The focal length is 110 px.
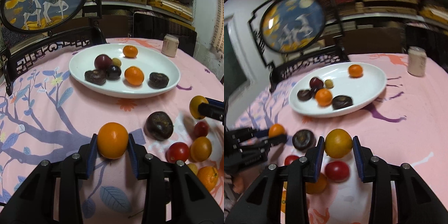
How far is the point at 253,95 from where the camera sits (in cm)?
100.1

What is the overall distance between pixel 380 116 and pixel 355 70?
16.5 cm

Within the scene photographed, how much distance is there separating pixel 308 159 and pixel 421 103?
236 mm

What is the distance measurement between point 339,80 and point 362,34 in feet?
2.894

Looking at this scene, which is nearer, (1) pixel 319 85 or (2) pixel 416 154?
(2) pixel 416 154

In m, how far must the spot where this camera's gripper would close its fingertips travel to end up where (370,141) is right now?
0.056

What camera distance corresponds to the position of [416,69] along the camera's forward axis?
0.777ft

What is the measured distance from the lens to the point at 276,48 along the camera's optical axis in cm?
35.9

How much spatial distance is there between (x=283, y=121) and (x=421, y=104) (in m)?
0.327

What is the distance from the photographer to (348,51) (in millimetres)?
994

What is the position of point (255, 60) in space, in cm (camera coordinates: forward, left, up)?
(91.3, 100.4, 63.0)

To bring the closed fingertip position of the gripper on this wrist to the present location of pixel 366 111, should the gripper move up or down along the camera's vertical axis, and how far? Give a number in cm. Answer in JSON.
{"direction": "up", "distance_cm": 3.9}

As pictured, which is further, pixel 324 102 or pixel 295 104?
pixel 295 104

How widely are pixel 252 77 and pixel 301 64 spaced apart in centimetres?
102.9

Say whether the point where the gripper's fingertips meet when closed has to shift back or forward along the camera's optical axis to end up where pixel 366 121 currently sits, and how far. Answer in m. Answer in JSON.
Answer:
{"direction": "forward", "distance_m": 0.056}

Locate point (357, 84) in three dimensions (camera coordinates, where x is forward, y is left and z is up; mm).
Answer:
(275, -58, 75)

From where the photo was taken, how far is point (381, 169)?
0.061 metres

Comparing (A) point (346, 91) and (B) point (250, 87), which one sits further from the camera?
(B) point (250, 87)

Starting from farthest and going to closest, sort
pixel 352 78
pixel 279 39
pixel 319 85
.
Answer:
1. pixel 279 39
2. pixel 352 78
3. pixel 319 85

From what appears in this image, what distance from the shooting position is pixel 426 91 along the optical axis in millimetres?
194

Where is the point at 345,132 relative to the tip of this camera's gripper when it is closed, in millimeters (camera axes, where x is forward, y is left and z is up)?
(-5, -6, 13)

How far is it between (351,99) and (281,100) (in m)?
0.260

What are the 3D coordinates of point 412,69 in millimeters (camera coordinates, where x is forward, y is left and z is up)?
(249, -240, 135)

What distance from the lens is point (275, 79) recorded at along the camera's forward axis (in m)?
0.450

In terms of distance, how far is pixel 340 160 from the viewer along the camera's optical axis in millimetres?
147

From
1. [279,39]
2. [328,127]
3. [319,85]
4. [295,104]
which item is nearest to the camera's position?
[328,127]

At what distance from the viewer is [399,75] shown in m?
0.274
